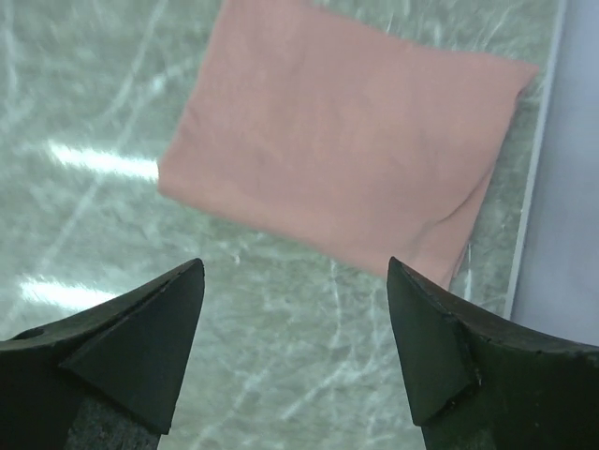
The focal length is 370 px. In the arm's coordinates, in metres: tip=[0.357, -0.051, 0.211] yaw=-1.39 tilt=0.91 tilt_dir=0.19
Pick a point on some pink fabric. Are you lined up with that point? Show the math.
Pink fabric: pixel (343, 138)
Where the gripper would land if it went straight down: (305, 249)
Gap right in the picture ~ 0.034 m
Gap up in the picture ~ 0.099 m
Picture right, in the arm's axes = (cos(yaw), sin(yaw)) = (cos(-1.39), sin(-1.39)) = (0.180, -0.984)
Picture up, in the arm's axes = (-sin(yaw), cos(yaw)) = (0.984, 0.180)
Move = gap right * picture right + gap up * picture up = 0.034 * (0.180, -0.984) + 0.099 * (0.984, 0.180) = (0.104, -0.016) m
New position = tip + move = (0.357, -0.051) + (0.104, -0.016) = (0.461, -0.067) m
Distance to move = sqrt(0.104**2 + (-0.016)**2) = 0.105 m
Lined up (within 0.02 m)? 0.105 >= 0.02, so no
